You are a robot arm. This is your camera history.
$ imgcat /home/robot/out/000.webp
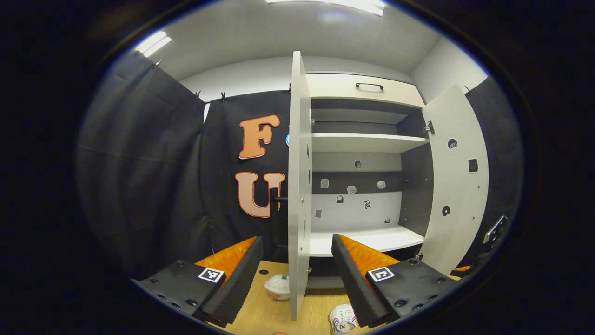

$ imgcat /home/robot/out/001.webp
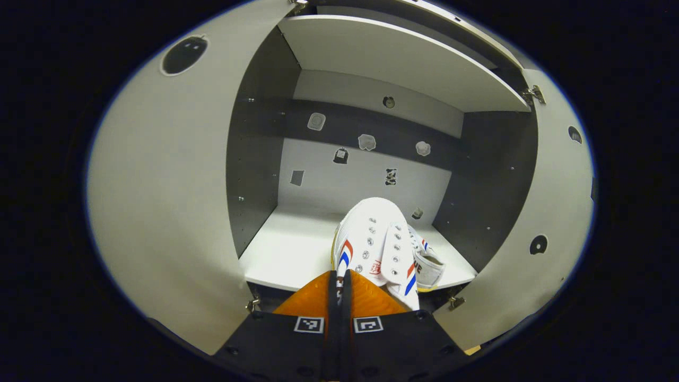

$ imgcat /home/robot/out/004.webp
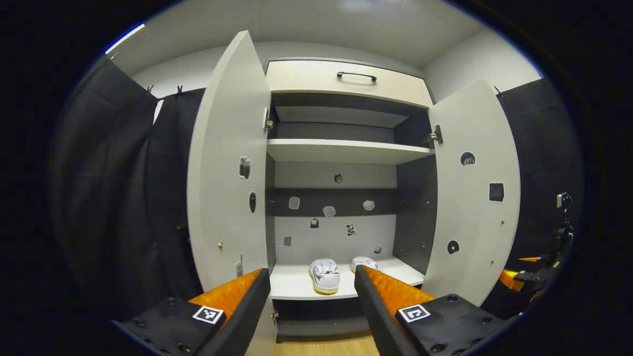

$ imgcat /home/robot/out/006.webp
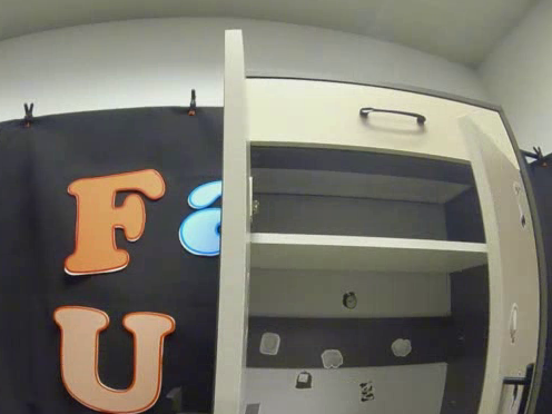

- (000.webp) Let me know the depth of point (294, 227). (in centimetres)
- approx. 19.1 cm
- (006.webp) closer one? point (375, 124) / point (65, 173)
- point (375, 124)
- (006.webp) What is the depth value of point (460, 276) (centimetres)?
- approx. 79.1 cm
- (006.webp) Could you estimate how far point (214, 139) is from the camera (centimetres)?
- approx. 107.5 cm
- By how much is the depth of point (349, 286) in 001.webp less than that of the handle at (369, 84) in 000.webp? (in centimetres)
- 36.1 cm
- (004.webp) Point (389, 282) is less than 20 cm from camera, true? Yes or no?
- yes
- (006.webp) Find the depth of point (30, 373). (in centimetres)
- approx. 67.8 cm
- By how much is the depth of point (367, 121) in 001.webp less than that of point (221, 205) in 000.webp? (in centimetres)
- 28.7 cm
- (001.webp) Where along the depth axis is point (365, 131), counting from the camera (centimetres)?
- approx. 51.0 cm
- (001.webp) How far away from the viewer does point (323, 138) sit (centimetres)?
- approx. 50.8 cm
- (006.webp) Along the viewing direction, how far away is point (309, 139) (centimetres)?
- approx. 55.8 cm
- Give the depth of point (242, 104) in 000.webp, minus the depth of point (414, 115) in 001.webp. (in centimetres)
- 39.3 cm
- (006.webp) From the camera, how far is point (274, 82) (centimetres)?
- approx. 60.3 cm
